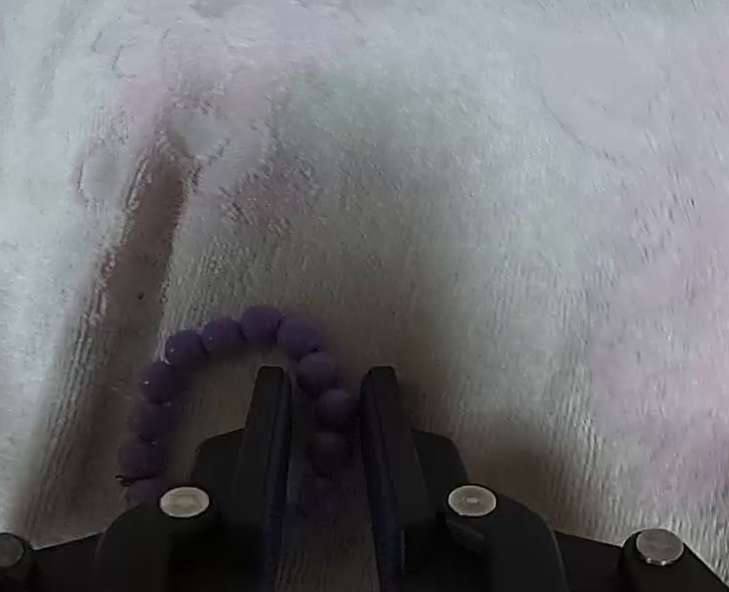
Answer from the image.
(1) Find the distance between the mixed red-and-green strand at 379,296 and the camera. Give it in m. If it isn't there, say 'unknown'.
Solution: unknown
